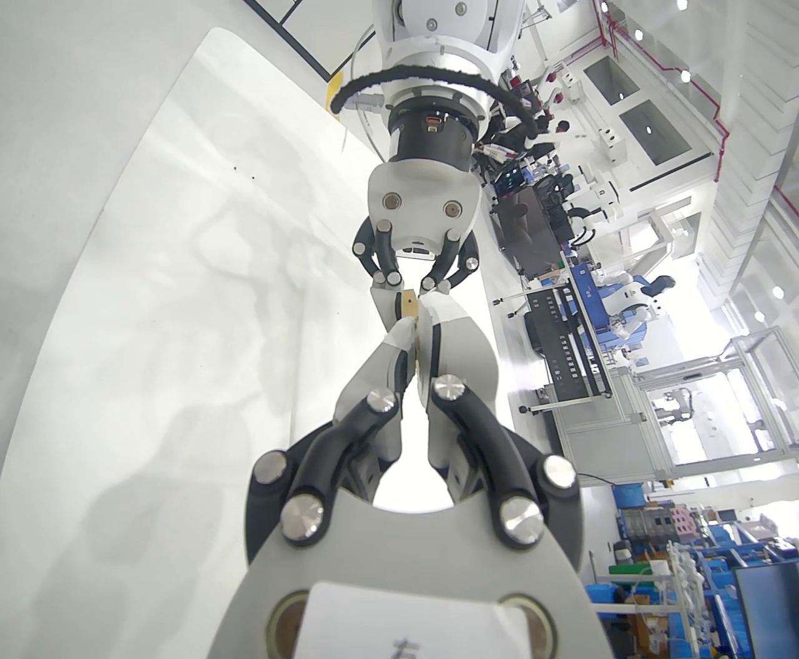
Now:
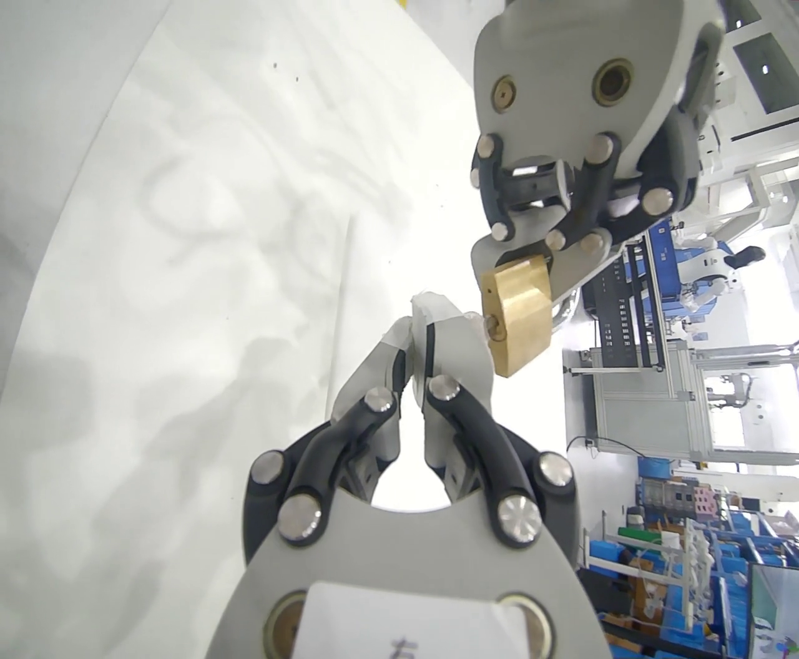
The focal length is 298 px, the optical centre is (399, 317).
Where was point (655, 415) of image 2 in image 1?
[615, 441]
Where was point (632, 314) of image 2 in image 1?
[574, 349]
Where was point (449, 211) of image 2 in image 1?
hidden
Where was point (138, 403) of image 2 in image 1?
[129, 434]
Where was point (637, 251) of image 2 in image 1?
[566, 292]
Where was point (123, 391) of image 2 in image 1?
[116, 424]
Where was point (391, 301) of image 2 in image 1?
[343, 343]
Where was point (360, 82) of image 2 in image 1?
[305, 175]
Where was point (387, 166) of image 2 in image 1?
[332, 236]
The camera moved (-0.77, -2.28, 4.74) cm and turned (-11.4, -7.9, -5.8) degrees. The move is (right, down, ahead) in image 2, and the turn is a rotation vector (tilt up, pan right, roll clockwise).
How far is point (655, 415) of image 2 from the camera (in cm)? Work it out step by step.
In image 1: (615, 441)
Lens distortion: too large to triangulate
Depth ≈ 242.9 cm
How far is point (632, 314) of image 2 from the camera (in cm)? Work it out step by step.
In image 1: (574, 349)
Lens distortion: small
With the camera's turn undone = (574, 349) rotated by (11.4, 7.9, 5.8) degrees = (631, 311)
Disparity in y = 311 - 314 = -3 px, too small to triangulate
Depth ≈ 253.5 cm
